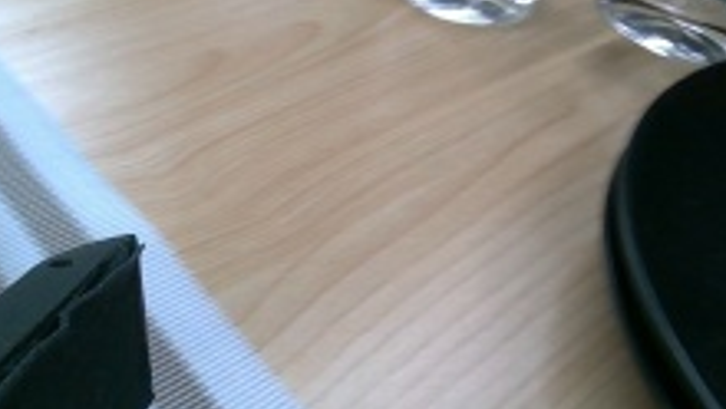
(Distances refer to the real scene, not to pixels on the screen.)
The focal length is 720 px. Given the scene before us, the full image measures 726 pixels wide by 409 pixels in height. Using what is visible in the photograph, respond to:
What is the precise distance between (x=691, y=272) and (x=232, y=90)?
0.511 feet

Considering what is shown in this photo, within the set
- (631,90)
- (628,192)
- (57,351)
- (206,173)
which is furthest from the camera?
(631,90)

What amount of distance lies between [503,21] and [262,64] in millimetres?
106

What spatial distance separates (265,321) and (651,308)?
0.299 feet

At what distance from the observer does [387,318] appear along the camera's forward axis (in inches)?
7.27

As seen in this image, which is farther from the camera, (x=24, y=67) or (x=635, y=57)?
(x=635, y=57)

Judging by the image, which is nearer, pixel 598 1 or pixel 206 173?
pixel 206 173

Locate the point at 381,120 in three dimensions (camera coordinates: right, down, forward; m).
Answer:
(0.006, -0.028, 0.245)

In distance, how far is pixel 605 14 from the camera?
29.5cm

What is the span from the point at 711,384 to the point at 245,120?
15.9 cm

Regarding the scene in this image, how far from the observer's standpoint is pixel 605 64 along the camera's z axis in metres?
0.289

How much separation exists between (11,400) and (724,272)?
17.1 centimetres

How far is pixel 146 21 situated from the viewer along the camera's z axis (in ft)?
0.896

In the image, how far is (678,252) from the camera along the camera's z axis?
0.576 feet

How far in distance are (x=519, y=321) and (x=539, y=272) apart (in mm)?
20

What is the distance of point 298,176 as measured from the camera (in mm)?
220

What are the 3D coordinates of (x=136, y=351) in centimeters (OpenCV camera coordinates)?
(-2.9, 1.9, 9.2)

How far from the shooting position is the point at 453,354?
17.8cm

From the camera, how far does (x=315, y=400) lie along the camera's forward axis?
0.165m

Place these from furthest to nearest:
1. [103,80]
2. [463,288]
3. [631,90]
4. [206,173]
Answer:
[631,90] > [103,80] > [206,173] > [463,288]

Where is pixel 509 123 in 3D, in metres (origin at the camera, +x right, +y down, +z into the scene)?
(0.052, -0.028, 0.252)

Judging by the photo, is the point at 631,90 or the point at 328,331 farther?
the point at 631,90

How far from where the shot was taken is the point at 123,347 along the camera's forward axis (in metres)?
0.088
